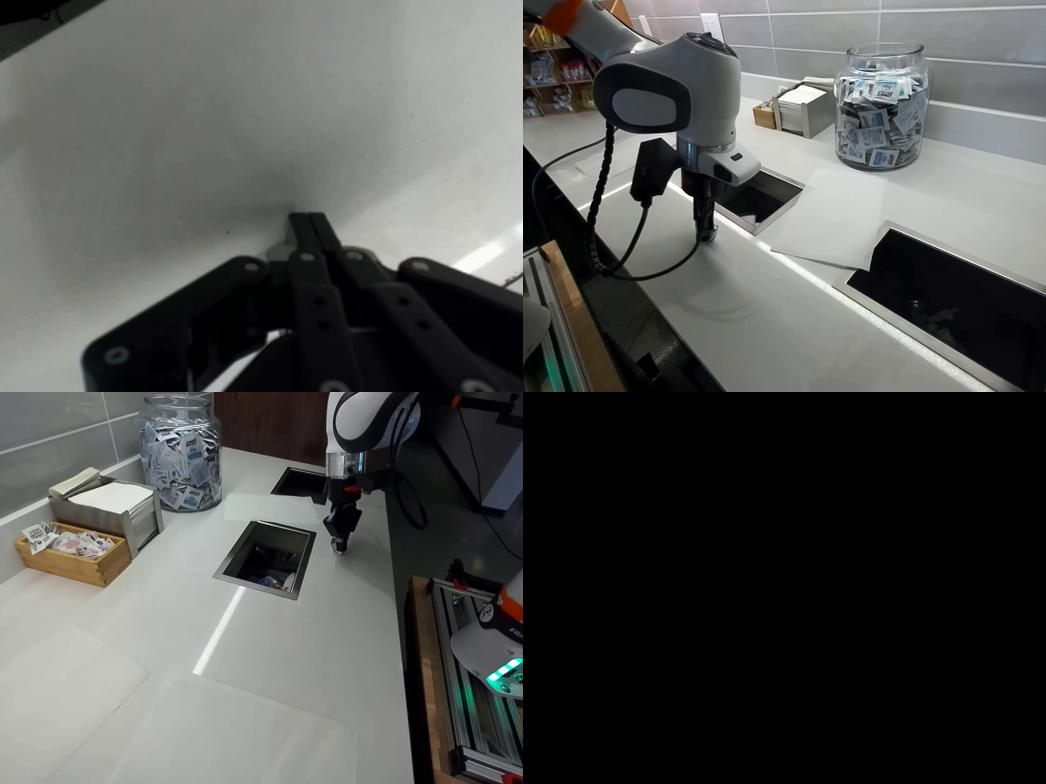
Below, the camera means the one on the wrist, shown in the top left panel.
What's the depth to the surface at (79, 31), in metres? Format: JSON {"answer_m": 0.165}
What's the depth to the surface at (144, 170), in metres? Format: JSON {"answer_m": 0.170}
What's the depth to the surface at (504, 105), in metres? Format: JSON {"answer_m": 0.191}
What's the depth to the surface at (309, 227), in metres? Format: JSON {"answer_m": 0.153}
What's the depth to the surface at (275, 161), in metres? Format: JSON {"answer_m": 0.178}
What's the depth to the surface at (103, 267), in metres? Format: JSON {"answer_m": 0.170}
